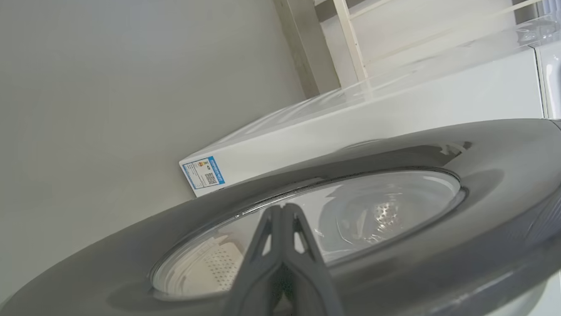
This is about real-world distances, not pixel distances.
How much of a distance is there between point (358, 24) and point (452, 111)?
82.2cm

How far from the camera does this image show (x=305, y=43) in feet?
3.604

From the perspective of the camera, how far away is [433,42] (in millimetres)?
1015

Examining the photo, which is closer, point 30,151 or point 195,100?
point 30,151

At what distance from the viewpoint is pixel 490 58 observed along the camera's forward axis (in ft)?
1.179

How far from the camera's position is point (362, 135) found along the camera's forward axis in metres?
0.458

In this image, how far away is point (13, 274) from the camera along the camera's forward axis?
0.445 m

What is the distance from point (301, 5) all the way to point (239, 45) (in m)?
0.328

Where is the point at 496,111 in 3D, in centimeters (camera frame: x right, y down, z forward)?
(26.3, -5.6, 36.0)

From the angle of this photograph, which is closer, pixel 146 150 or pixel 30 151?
pixel 30 151

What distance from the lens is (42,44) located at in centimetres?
52.3

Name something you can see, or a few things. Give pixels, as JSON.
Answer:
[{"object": "white railing", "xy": [343, 9]}]

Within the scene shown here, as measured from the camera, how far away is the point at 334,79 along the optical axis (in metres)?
1.190

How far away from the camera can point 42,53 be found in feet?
1.715

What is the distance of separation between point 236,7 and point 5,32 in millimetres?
629

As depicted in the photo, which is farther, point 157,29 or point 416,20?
point 416,20

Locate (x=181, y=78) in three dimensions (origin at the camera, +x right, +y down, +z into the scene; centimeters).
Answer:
(-24.0, -19.3, 75.6)

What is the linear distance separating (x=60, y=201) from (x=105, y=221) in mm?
83
